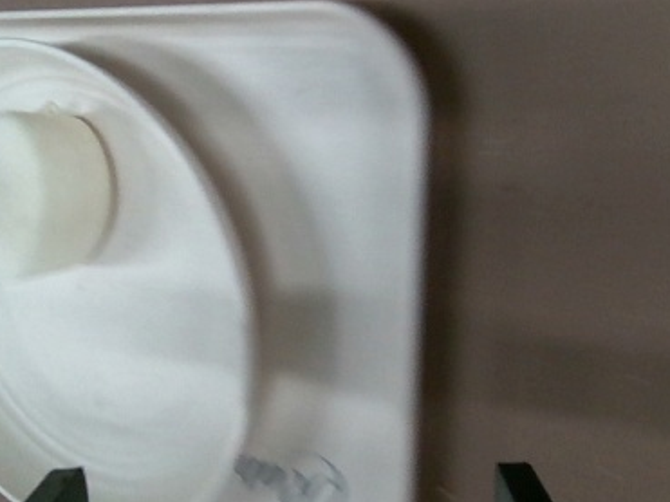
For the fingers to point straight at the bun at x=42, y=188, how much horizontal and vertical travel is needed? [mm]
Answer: left 92, up 62
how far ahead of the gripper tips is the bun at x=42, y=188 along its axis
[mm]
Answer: 90
